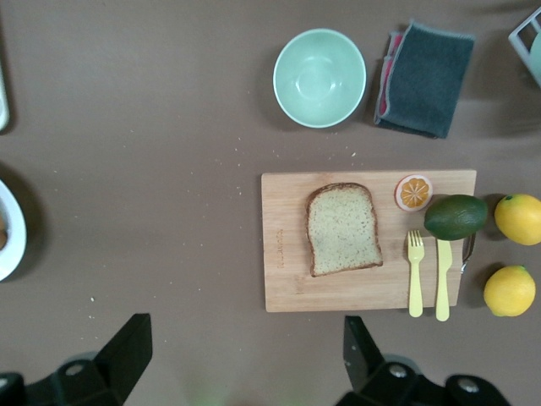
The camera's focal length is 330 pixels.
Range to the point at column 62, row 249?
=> 540 millimetres
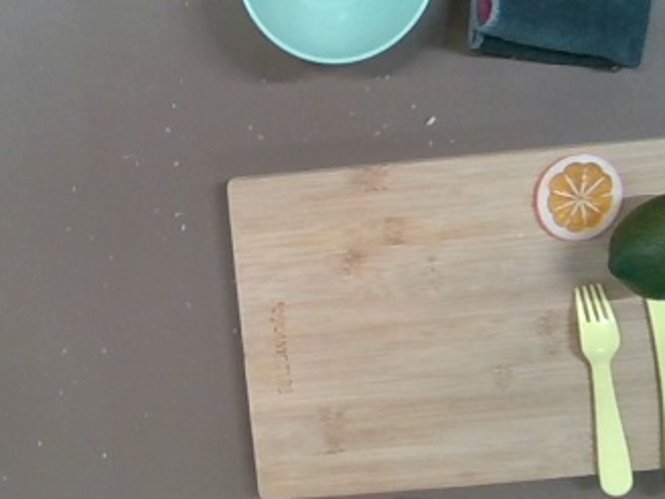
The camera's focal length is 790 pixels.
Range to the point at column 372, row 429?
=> 574 millimetres
